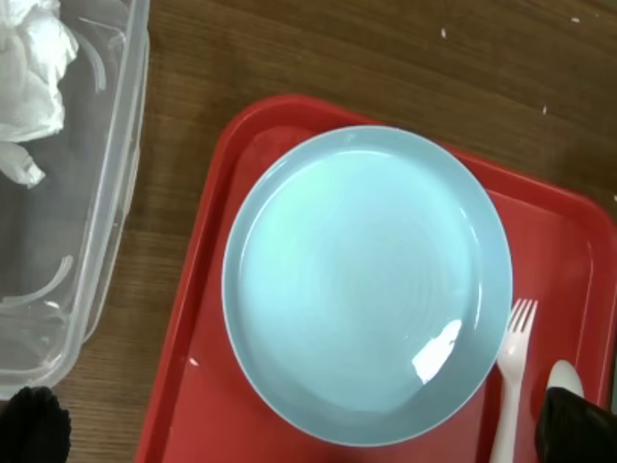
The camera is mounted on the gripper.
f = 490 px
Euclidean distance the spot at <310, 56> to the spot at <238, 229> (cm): 12
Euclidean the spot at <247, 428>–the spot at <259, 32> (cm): 23
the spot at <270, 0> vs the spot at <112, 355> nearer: spot at <112, 355>
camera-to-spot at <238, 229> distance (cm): 27
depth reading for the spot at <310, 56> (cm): 31
